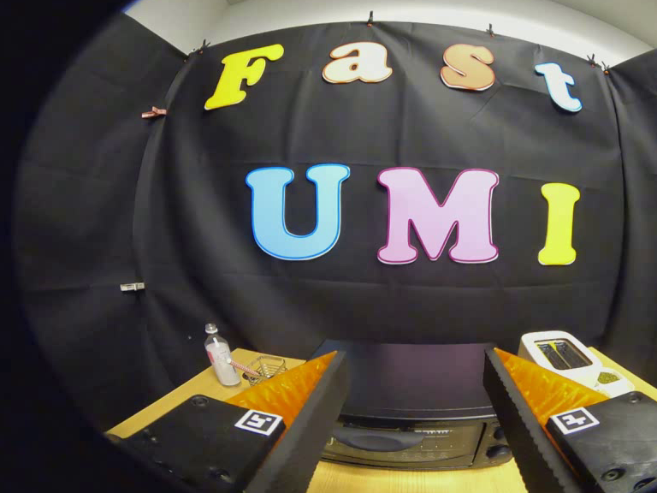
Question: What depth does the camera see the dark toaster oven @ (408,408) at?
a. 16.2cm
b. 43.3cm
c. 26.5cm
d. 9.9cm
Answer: c

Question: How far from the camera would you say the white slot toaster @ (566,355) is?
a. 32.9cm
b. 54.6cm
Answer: a

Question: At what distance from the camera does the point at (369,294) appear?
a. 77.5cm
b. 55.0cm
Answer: a

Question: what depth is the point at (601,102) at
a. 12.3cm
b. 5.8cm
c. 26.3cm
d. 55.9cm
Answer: d

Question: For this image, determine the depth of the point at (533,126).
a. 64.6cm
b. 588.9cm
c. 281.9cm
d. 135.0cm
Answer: a

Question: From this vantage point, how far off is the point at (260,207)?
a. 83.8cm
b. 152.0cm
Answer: a

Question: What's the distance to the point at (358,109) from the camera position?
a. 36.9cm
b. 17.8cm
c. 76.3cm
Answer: c

